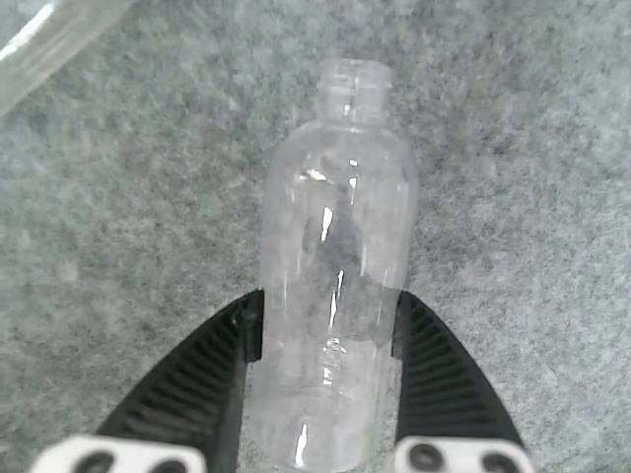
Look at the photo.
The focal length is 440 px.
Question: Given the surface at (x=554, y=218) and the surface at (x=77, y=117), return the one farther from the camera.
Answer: the surface at (x=554, y=218)

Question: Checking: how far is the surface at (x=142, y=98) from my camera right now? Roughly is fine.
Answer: approx. 12 cm

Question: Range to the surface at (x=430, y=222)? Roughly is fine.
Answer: approx. 15 cm

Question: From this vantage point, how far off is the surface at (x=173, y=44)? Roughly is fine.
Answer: approx. 12 cm

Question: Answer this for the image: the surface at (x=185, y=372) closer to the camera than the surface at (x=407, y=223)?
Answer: yes

